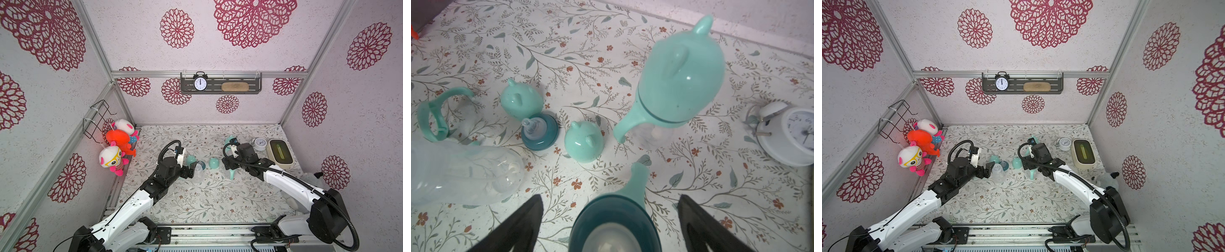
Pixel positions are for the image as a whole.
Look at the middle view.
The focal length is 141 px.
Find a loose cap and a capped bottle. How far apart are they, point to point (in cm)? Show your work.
Loose cap: at (522, 101), depth ≈ 25.3 cm
Capped bottle: at (681, 87), depth ≈ 10.3 cm
Offset in the image plane ≈ 21.1 cm
Depth offset = 25.3 - 10.3 = 15.0 cm
Straight-line distance = √(offset in the image plane² + depth offset²) = √(21.1² + 15.0²) = 25.9 cm
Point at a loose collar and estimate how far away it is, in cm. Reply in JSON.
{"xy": [539, 135], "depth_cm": 24.9}
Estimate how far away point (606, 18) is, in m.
0.384
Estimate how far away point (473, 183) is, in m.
0.162
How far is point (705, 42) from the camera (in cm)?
9.9
